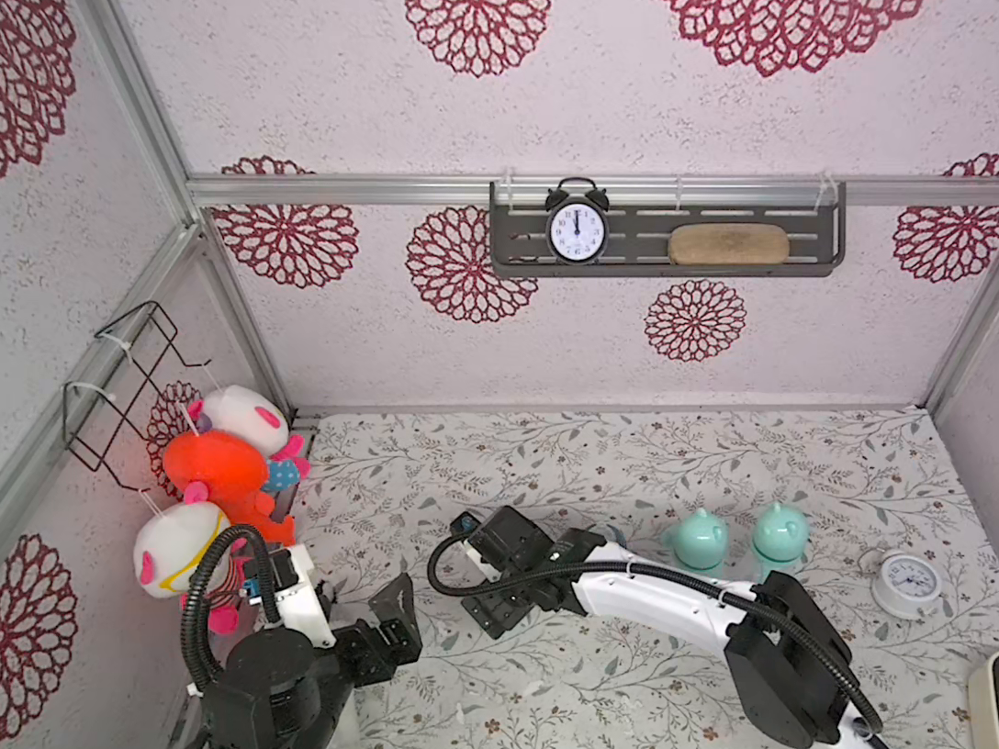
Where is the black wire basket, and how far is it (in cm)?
(146, 332), 84.2 cm
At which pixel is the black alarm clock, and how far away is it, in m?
(578, 228), 0.912 m
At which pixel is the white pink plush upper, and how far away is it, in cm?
(248, 414), 95.5 cm
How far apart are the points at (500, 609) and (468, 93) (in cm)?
65.3
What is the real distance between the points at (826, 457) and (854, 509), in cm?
11.3
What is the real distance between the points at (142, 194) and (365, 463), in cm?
48.7
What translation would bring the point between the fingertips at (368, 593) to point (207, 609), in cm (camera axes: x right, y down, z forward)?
-8.4, -1.2, -14.1
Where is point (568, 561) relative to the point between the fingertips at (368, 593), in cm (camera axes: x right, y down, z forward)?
19.9, -3.1, 0.8
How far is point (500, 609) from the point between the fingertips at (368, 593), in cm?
20.3
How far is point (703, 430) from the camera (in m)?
1.22
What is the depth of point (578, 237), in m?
0.91
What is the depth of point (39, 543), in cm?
71.5
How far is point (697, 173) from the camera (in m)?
0.95
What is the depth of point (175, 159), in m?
0.90
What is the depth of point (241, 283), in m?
1.07
